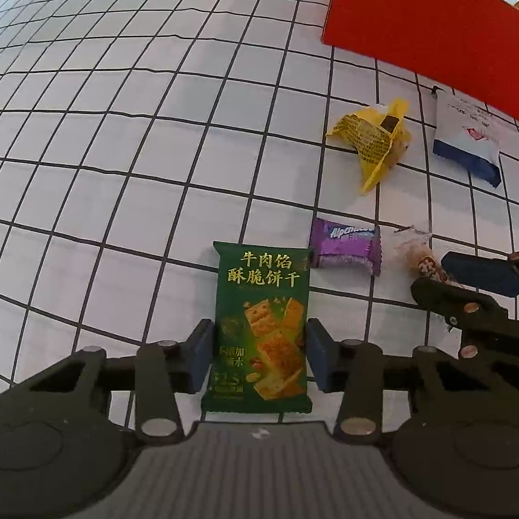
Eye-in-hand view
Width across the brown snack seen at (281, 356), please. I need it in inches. 0.6 inches
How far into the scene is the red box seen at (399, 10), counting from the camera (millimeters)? 193 millimeters
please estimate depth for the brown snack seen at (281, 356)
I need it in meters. 0.145 meters
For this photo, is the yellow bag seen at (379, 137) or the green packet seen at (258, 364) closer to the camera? the green packet
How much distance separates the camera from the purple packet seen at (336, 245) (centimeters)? 18.3 centimeters
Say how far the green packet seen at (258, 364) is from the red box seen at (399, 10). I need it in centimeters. 25.7 centimeters
